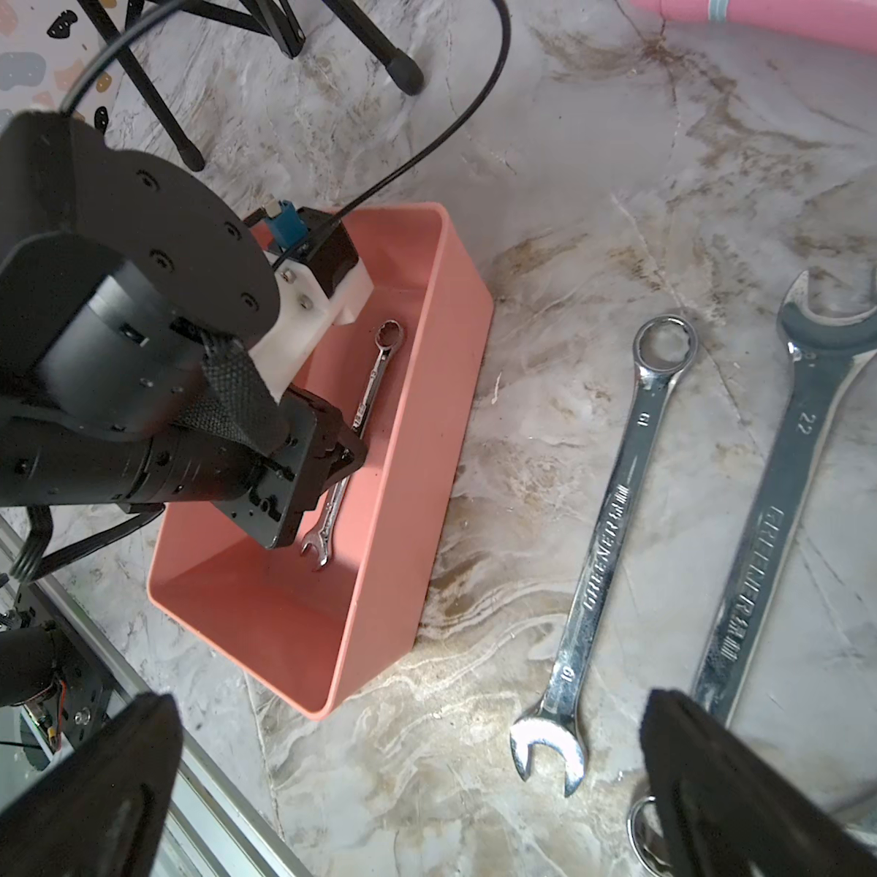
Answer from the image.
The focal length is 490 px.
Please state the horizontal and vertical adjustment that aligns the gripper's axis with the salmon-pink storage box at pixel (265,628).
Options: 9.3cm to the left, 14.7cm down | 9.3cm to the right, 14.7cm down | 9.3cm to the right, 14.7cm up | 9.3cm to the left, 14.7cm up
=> 9.3cm to the left, 14.7cm down
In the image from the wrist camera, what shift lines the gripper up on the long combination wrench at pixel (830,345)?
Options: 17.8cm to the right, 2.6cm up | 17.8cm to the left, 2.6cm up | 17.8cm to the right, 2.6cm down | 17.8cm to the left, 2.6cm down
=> 17.8cm to the right, 2.6cm up
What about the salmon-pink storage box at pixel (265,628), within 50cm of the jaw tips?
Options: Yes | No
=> Yes
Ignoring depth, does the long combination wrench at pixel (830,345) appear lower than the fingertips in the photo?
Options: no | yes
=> no
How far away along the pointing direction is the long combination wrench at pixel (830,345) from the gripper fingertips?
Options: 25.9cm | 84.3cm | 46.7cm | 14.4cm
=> 14.4cm
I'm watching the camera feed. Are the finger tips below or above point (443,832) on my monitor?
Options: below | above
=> above
